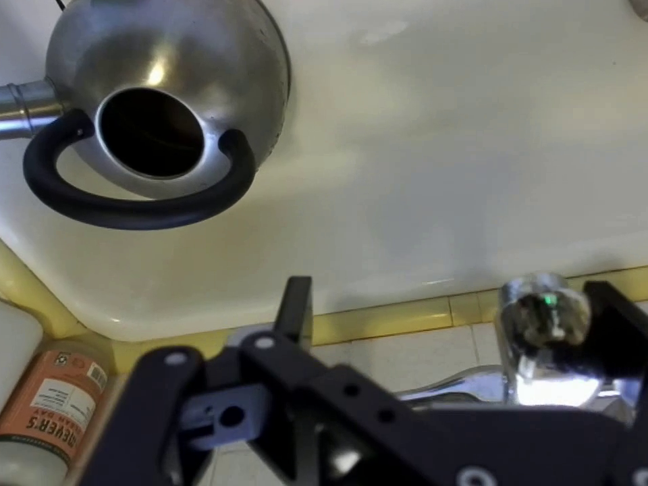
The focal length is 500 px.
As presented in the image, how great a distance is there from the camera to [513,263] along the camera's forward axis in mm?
416

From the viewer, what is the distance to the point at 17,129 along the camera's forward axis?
0.36 m

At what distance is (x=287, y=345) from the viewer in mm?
115

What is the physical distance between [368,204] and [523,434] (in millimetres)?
418

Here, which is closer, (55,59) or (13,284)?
(55,59)

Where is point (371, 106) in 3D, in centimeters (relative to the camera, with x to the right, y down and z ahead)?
(4.7, -13.3, 48.3)

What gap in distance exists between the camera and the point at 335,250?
0.47m

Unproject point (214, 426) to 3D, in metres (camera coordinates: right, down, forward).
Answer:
(-0.025, 0.041, 0.113)

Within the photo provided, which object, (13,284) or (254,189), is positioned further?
(254,189)

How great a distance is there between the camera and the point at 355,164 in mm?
517

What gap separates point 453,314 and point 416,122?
7.61 inches

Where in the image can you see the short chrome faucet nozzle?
(543, 327)

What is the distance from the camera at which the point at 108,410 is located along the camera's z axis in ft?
1.56

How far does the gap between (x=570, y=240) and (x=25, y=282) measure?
0.47 metres

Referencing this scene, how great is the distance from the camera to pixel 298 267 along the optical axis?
474 mm

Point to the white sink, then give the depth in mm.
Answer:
(455, 154), 496 mm

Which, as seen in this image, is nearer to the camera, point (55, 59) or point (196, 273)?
point (55, 59)

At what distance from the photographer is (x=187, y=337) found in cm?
49.2

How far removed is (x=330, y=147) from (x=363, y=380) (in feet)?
1.44
